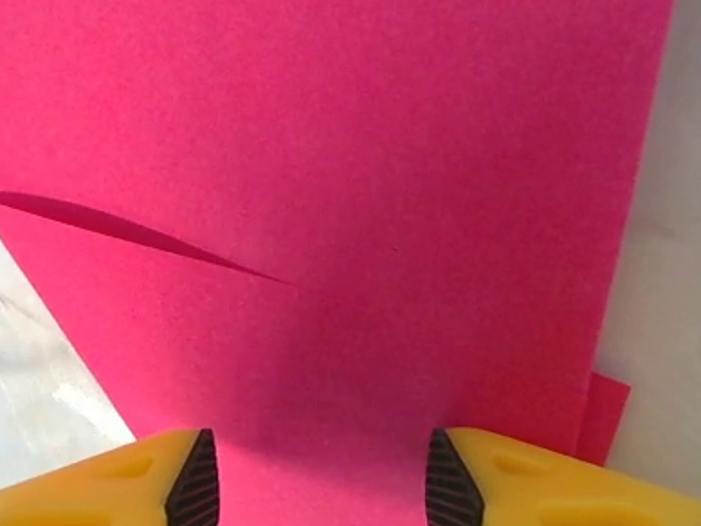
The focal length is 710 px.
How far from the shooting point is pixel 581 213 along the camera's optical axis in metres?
0.08

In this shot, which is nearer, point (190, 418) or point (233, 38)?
point (233, 38)

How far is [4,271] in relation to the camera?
119mm

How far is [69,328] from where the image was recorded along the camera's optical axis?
11.7cm

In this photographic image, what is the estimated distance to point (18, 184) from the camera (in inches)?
4.34

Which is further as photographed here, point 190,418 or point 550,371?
point 190,418

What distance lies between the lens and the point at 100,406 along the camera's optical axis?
121mm

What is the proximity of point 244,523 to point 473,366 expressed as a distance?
4.9cm

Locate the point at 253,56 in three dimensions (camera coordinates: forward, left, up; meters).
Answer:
(0.087, 0.012, 0.026)

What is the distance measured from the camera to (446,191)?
8.3cm

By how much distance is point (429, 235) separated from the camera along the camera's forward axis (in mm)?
86

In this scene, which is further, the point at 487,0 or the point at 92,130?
the point at 92,130

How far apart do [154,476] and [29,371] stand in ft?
0.20

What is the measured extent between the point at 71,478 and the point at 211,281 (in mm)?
33

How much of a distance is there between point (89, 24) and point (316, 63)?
3.6 centimetres

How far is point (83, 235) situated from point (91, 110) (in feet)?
0.07

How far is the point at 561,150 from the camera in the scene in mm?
77

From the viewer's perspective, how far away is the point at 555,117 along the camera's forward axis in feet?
0.25

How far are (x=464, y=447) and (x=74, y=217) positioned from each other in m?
0.07

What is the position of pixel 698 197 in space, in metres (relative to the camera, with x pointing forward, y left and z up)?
(0.076, -0.037, 0.007)

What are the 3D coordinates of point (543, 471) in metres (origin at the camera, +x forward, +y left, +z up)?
(0.079, -0.021, -0.022)
